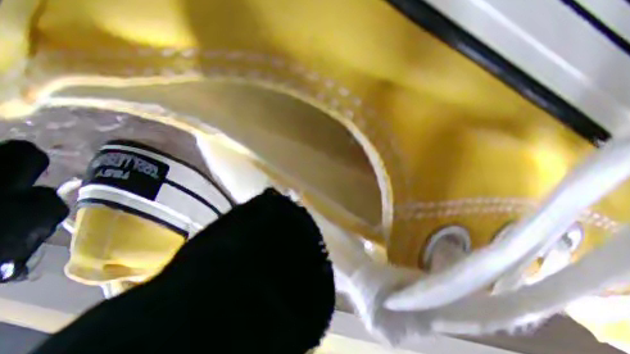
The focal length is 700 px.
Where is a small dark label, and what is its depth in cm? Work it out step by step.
Pixel: (125, 168)
Endpoints: (92, 161), (165, 178)
Size in pixels = √((165 − 92)² + (178 − 161)²) = 75 px
Physical size ≈ 3.7 cm
Depth = focal length × physical size ÷ size in pixels = 700 × 3.7 ÷ 75 = 34.5 cm
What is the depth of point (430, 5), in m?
0.12
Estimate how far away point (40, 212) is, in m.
0.21
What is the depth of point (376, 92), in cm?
12.4
